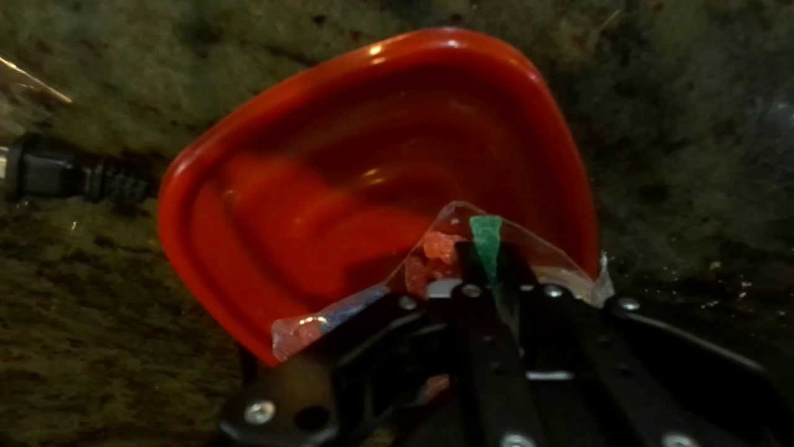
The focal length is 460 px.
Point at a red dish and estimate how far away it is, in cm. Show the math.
Pixel: (414, 126)
Edge pixels: (163, 246), (570, 136)
Size in the image = √((570 - 163)² + (246 - 136)²) = 422 px
Real size ≈ 14.9 cm
Depth = focal length · real size / size in the image = 460 · 14.9 / 422 = 16.2 cm
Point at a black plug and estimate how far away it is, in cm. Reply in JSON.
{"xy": [48, 169], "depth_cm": 14.0}
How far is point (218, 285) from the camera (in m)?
0.182
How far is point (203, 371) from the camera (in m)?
0.232
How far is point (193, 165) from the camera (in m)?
0.149
